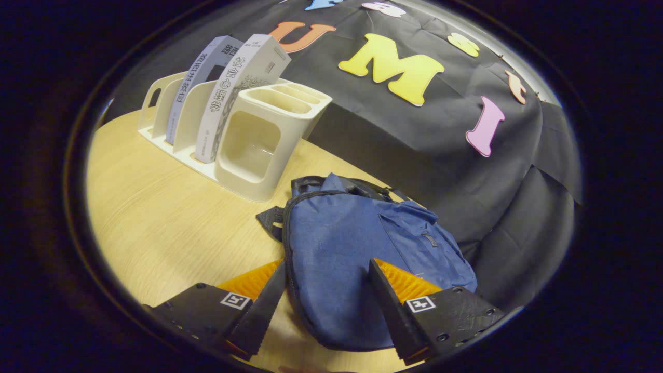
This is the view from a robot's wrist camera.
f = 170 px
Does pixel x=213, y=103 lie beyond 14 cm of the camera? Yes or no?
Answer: yes
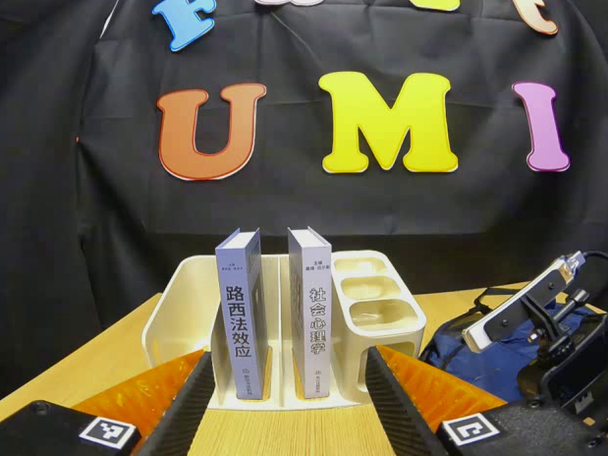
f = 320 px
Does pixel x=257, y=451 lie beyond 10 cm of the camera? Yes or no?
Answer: yes
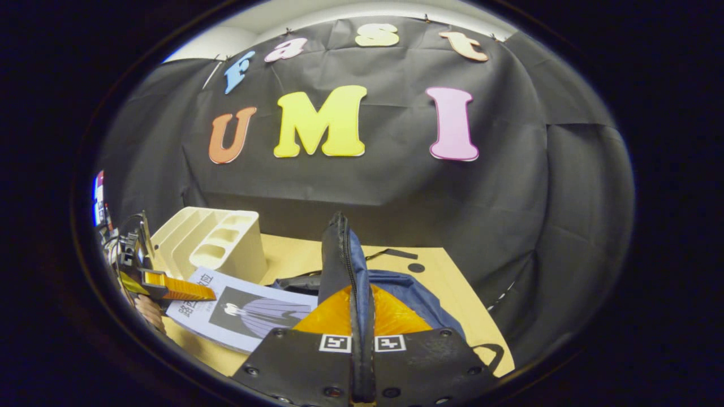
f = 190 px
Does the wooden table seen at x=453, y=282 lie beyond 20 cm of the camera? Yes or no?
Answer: yes
